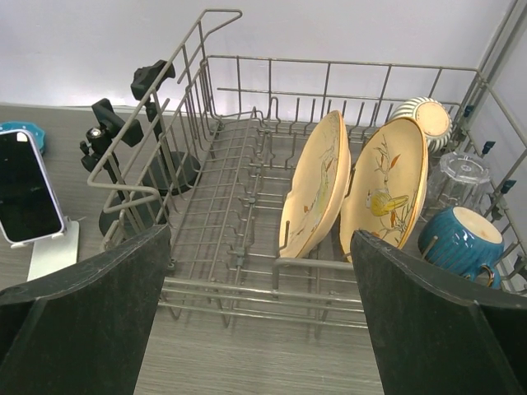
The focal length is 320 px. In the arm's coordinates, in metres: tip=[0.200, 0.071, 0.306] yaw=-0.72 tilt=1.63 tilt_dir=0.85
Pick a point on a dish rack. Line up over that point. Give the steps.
Dish rack: at (247, 271)
Spot straight below the gripper: (268, 392)
Offset right in the picture ≈ -0.031 m
Offset up in the picture ≈ 0.156 m
Picture right, in the arm's axes = (cos(yaw), sin(yaw)) = (cos(-0.72), sin(-0.72)) = (0.752, -0.659)
Picture up, in the arm's axes = (-sin(yaw), cos(yaw)) = (0.659, 0.752)
Move = offset right * picture right + offset up * picture up = -0.031 * (0.752, -0.659) + 0.156 * (0.659, 0.752) = (0.079, 0.138) m
Target = tip + move = (0.200, 0.071) + (0.079, 0.138) = (0.279, 0.209) m
Length of the move = sqrt(0.079^2 + 0.138^2) = 0.159 m
Lined up before moving (within 0.02 m)? 0.159 >= 0.02, so no
